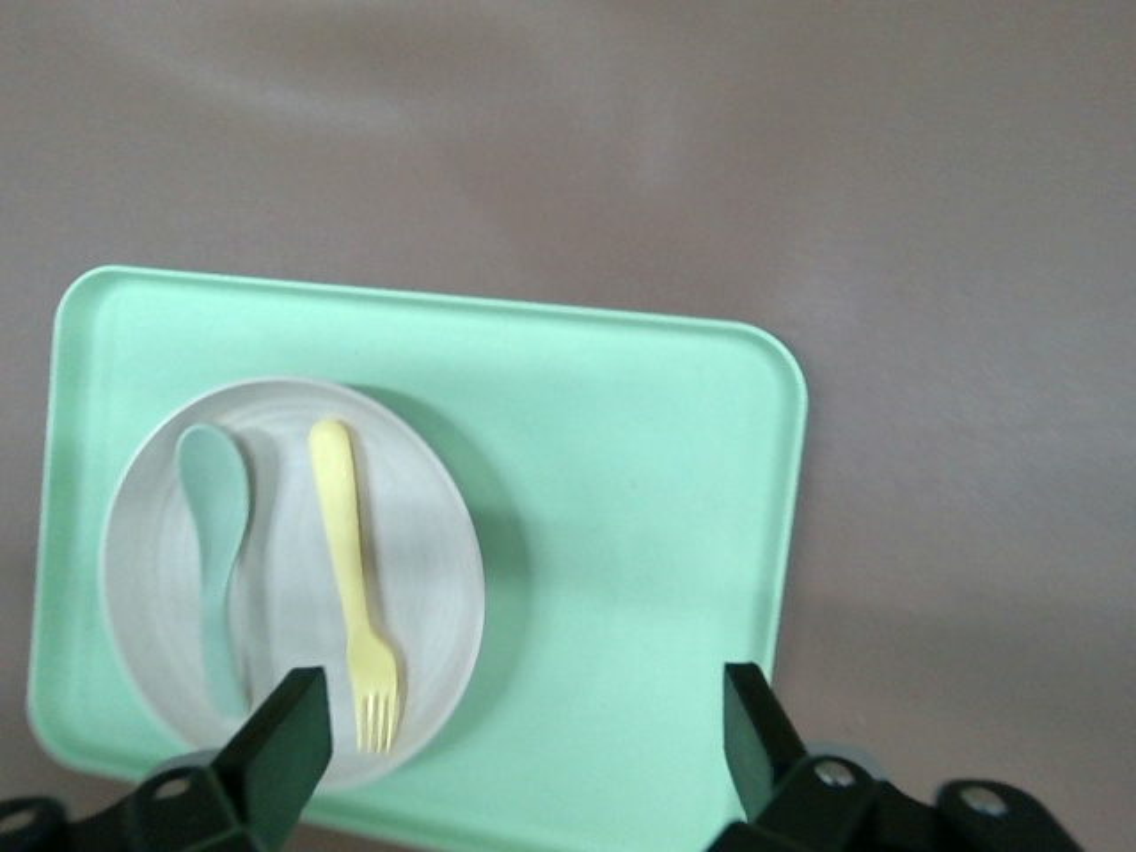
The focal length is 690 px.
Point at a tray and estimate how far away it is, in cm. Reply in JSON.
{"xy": [616, 448], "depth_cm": 31.7}
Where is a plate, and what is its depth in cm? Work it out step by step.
Position in the image: (428, 581)
Endpoints: (107, 519), (479, 630)
Apparent size = √((479 − 107)² + (630 − 519)²) = 388 px
Real size ≈ 19.4 cm
Distance from the camera = focal length × real size / apparent size = 690 × 19.4 / 388 = 34.5 cm
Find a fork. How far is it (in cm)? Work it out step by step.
Position in the image: (373, 666)
Endpoints: (330, 420), (385, 751)
Apparent size = √((385 − 330)² + (751 − 420)²) = 336 px
Real size ≈ 16.2 cm
Distance from the camera = focal length × real size / apparent size = 690 × 16.2 / 336 = 33.3 cm
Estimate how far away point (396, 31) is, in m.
0.330
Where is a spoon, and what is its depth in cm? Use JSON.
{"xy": [210, 462], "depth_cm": 33.4}
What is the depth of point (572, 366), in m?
0.319
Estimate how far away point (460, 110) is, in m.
0.326
